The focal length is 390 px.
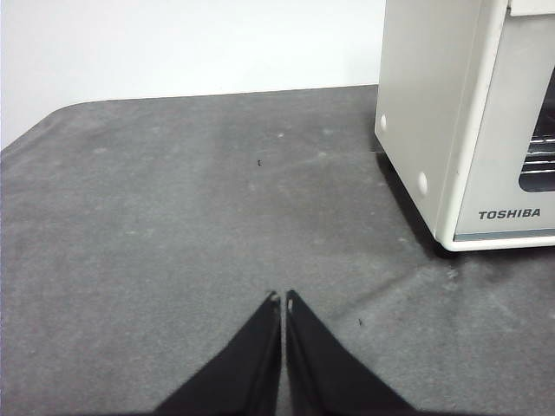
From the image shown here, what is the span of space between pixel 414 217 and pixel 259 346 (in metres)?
0.294

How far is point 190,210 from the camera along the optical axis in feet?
1.255

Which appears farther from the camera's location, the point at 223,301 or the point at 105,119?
the point at 105,119

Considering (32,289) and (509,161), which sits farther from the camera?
(32,289)

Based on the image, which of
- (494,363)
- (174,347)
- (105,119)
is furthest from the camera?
(105,119)

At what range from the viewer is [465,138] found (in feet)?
0.754

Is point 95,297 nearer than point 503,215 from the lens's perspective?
No

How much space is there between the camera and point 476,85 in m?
0.212

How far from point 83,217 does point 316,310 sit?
25.0 cm

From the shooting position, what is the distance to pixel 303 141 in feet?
1.650

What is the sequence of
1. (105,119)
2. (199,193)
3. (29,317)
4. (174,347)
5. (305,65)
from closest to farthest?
(174,347) < (29,317) < (199,193) < (105,119) < (305,65)

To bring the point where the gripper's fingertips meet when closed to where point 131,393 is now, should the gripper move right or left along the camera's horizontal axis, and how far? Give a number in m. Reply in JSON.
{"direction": "left", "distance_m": 0.088}

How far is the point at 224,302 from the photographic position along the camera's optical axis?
0.279m

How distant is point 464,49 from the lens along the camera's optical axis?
220mm

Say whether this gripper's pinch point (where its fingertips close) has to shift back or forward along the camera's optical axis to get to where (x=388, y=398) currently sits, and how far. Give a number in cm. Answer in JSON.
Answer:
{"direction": "back", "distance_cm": 5.5}

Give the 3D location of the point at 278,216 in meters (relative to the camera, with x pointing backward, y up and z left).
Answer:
(-0.366, -0.007, 0.005)

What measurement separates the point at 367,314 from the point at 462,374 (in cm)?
6.5

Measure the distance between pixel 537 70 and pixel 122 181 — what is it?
15.37 inches

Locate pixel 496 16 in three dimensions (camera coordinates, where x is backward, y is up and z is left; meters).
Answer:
(-0.192, 0.094, -0.103)

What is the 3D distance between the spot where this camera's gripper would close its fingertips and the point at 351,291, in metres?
0.167

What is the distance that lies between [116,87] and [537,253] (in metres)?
0.649

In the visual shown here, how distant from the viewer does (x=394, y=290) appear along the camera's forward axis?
27.9cm

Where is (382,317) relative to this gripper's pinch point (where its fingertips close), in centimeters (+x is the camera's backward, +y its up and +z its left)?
(-13.7, -4.2, -6.4)

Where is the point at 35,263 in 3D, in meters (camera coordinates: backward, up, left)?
(-0.327, -0.046, 0.206)

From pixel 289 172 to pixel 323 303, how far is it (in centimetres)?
19.5

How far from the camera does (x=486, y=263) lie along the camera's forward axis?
29.8 centimetres

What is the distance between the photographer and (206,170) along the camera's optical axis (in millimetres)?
450
